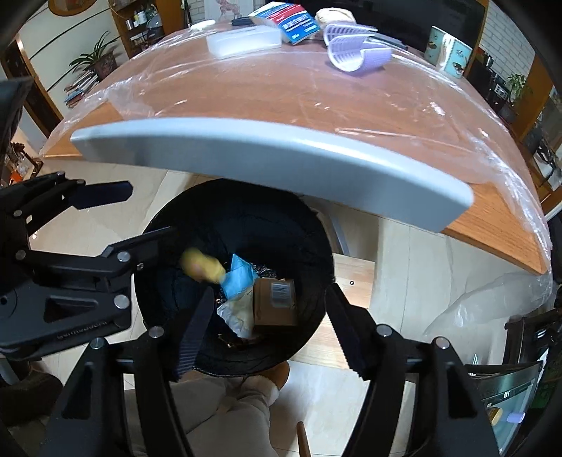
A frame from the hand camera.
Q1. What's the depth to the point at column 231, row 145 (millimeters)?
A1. 97 millimeters

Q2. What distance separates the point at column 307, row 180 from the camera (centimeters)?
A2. 10.6 centimeters

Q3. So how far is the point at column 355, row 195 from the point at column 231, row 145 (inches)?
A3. 2.6 inches

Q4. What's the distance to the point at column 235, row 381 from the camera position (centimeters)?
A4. 65.7 centimeters

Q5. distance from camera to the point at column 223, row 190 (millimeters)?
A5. 280 millimeters

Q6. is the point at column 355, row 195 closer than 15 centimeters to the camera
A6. yes

